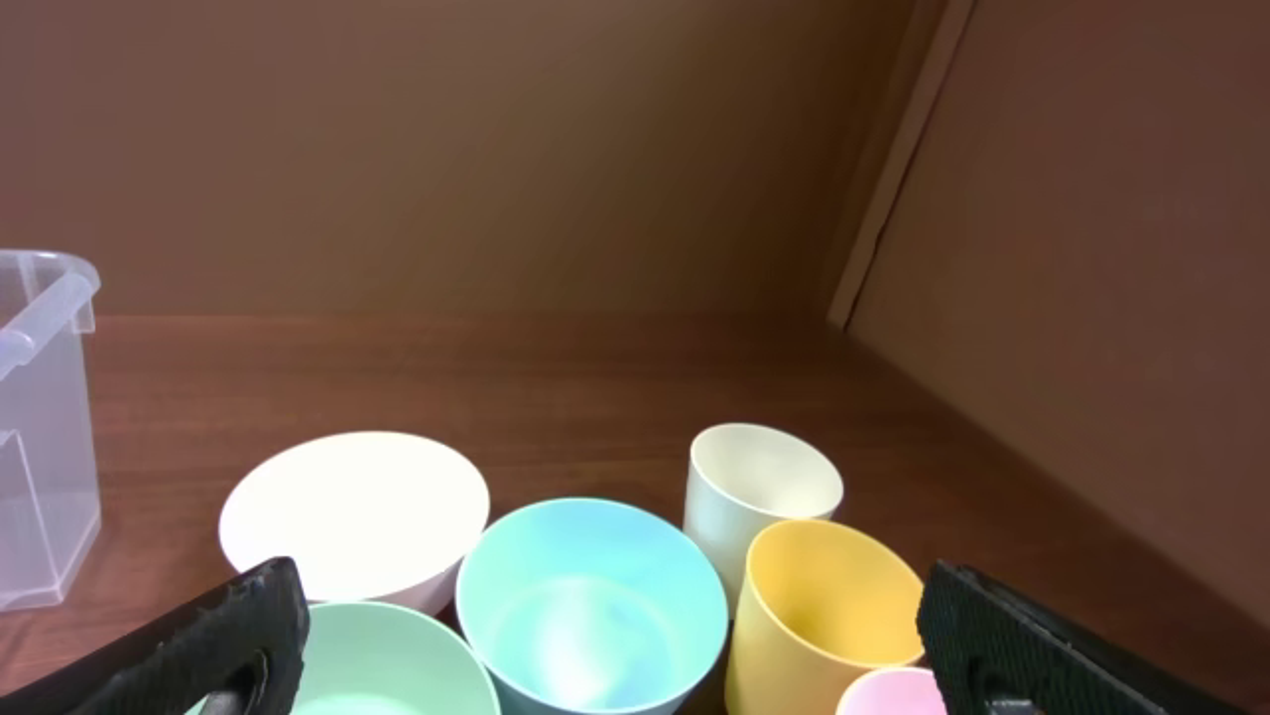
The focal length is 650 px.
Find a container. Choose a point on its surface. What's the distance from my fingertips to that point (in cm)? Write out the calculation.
Where the fingertips would meet: at (627, 592), depth ≈ 9.5 cm
Container: at (50, 503), depth ≈ 27.5 cm
Forward = object depth - fingertip depth = 27.5 - 9.5 = 18.0 cm
Right of the fingertips ≈ -25.0 cm
Down from the fingertips ≈ 2.9 cm
Distance = √(forward² + right² + down²) = √(18.0² + (-25.0)² + 2.9²) = 30.9 cm
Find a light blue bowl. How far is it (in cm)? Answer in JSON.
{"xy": [592, 604], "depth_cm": 33.3}
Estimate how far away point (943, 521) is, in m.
0.454
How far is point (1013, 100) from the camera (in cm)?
57.3
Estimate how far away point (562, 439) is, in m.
0.469
